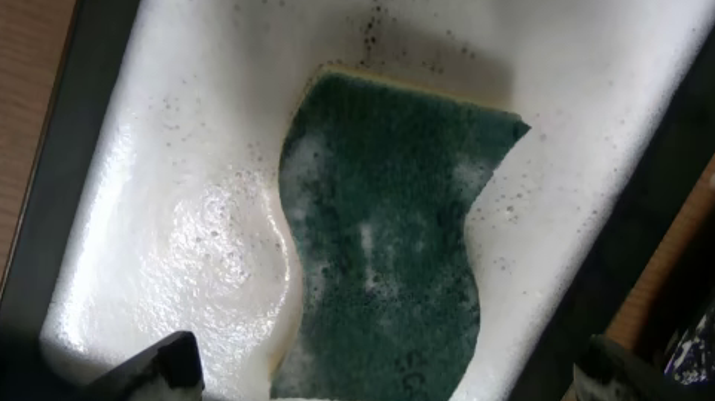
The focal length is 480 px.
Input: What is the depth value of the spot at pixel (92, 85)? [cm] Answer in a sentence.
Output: Looking through the camera, the spot at pixel (92, 85) is about 15.3 centimetres away.
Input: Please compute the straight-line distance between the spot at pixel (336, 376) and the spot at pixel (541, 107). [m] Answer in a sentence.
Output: Measured in 3D, the distance from the spot at pixel (336, 376) to the spot at pixel (541, 107) is 0.124 metres.
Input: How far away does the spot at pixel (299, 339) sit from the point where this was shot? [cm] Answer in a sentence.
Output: The spot at pixel (299, 339) is at a depth of 17.5 centimetres.
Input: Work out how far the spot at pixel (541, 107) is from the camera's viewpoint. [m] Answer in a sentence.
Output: The spot at pixel (541, 107) is at a depth of 0.172 metres.
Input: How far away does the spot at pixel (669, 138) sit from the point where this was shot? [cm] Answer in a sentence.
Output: The z-distance from the camera to the spot at pixel (669, 138) is 17.2 centimetres.
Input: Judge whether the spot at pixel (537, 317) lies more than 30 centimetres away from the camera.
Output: no
